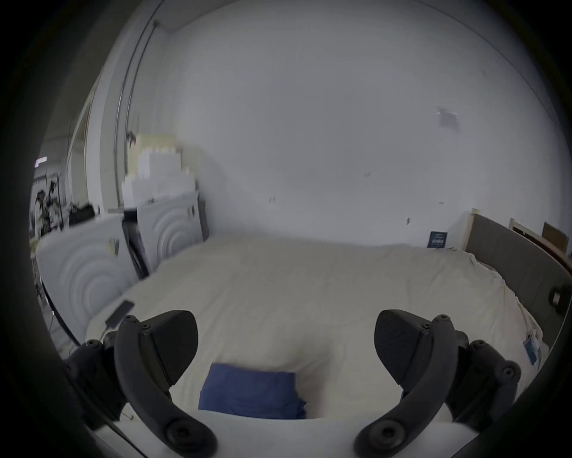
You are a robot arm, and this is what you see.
How far is pixel <399, 278> located from pixel <165, 136>?
a) 1.81m b) 3.68m c) 0.44m d) 0.89m
Answer:
a
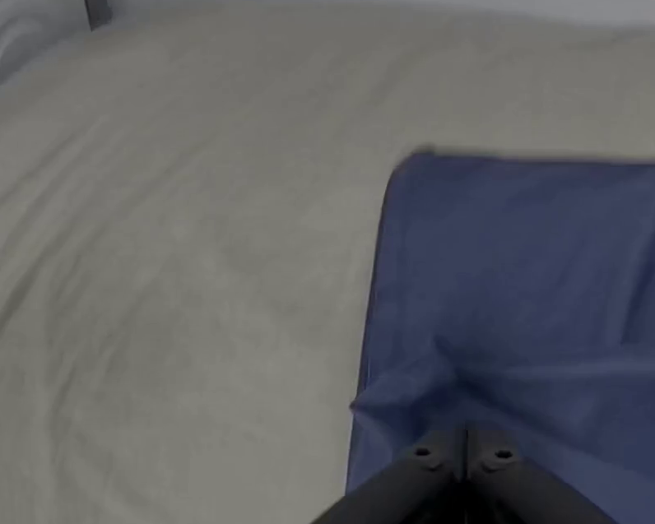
How far is pixel <318, 509> located from pixel <421, 375>?
a) 0.05m b) 0.10m c) 0.19m d) 0.35m
Answer:
b
